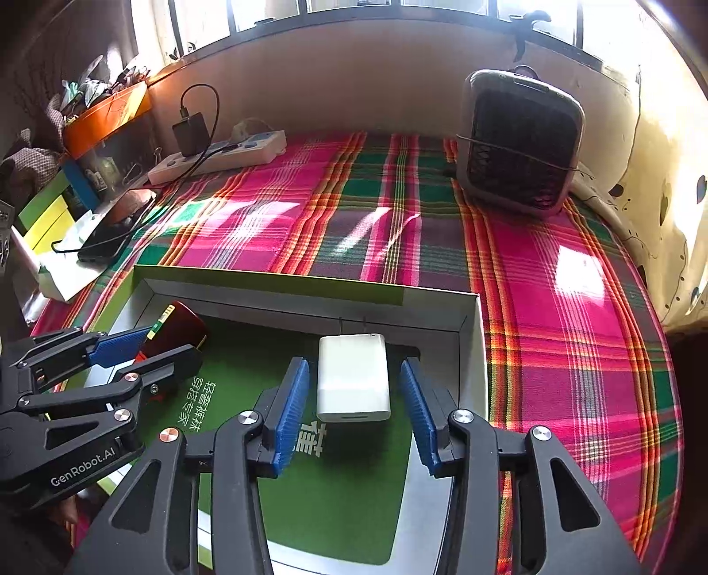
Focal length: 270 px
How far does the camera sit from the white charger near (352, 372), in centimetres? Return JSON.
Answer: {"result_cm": 11.9}
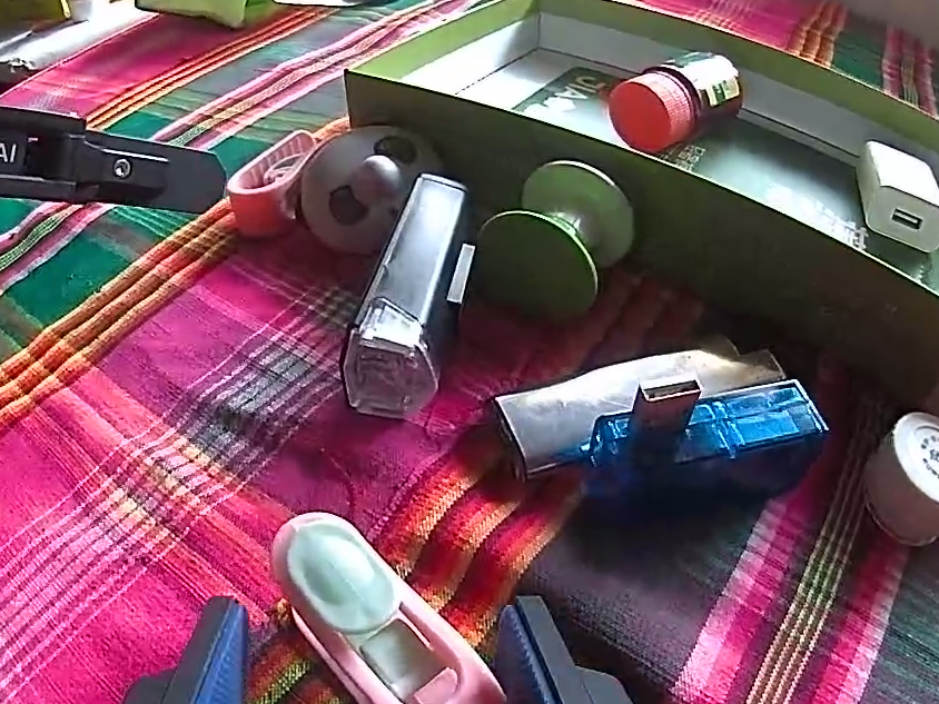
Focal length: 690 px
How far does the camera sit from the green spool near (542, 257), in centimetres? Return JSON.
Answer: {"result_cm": 15.8}
